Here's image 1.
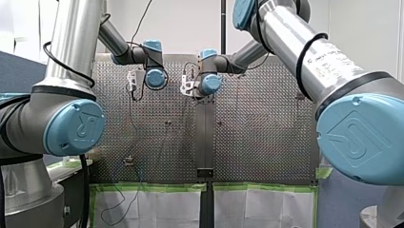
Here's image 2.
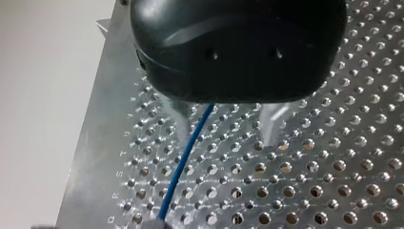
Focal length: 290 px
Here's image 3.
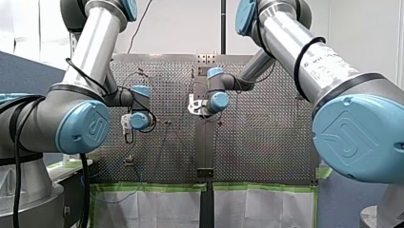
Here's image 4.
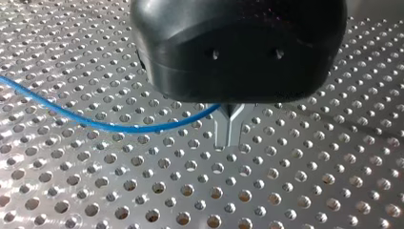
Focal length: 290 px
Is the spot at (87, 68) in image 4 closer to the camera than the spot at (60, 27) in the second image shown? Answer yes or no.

yes

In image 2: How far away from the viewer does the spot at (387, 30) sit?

approximately 11.3 inches

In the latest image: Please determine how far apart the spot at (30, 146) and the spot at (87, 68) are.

approximately 3.7 inches

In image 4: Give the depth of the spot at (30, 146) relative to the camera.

approximately 8.8 inches

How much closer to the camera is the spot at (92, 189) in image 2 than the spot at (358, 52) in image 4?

2.3 inches

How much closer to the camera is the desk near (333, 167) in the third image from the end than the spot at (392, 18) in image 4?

5.2 inches

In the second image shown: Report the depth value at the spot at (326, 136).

approximately 9.6 inches

